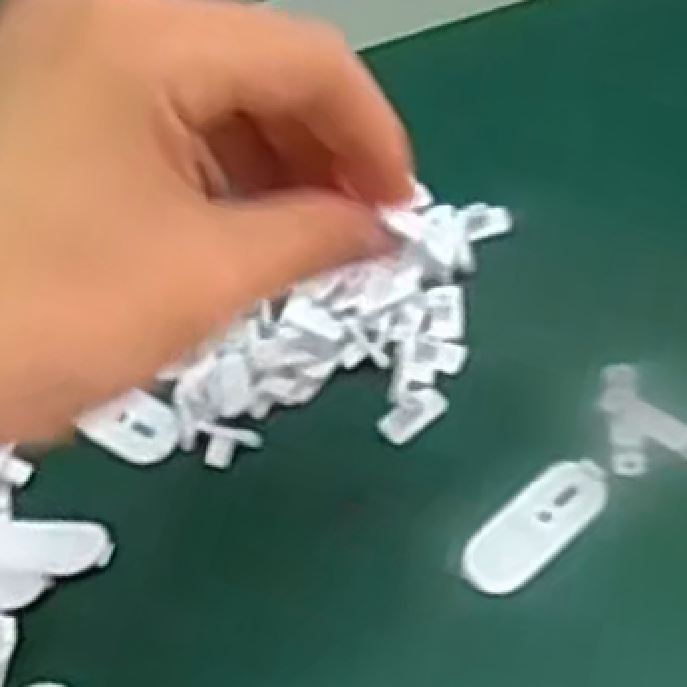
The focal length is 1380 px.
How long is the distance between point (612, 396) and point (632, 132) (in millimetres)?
109

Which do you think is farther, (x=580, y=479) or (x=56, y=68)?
(x=580, y=479)

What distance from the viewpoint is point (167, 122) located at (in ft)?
0.82

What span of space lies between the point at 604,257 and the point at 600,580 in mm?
114

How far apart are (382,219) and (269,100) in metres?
0.04

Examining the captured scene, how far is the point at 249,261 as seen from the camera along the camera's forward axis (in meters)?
0.27

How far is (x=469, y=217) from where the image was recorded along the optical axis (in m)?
0.46

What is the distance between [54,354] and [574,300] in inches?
9.21

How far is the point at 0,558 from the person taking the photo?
0.42 m

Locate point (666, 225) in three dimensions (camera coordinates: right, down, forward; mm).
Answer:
(109, -40, 458)

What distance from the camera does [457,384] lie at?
43.5 centimetres

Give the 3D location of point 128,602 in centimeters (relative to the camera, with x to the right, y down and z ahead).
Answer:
(-6.1, 7.3, 41.0)

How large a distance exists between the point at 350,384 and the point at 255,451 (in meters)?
0.04

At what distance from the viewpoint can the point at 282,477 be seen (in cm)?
42.6

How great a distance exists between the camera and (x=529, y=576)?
39.6cm

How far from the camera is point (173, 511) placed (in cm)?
42.6

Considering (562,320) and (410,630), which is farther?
(562,320)

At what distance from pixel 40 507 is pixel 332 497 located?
88mm

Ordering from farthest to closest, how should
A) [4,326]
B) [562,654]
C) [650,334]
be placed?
[650,334] > [562,654] > [4,326]

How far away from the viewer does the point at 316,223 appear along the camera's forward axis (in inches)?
11.23

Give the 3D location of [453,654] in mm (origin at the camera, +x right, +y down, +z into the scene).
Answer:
(31, 84, 389)

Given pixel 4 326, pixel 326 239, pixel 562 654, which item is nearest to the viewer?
pixel 4 326

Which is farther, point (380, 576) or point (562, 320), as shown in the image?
point (562, 320)
